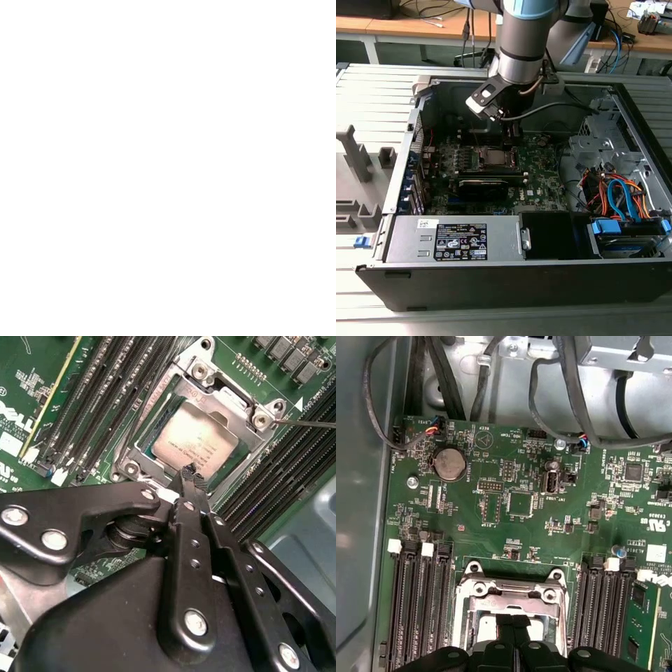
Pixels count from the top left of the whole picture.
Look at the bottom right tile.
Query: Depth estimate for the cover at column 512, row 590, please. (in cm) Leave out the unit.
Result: 18.2
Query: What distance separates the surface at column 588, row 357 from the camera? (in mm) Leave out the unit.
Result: 110
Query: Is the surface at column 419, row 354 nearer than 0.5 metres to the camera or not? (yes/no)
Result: yes
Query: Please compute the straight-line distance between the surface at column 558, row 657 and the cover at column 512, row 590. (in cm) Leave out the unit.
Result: 8.5
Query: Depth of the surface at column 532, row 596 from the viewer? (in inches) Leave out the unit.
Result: 7.2
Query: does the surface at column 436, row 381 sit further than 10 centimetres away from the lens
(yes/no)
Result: yes
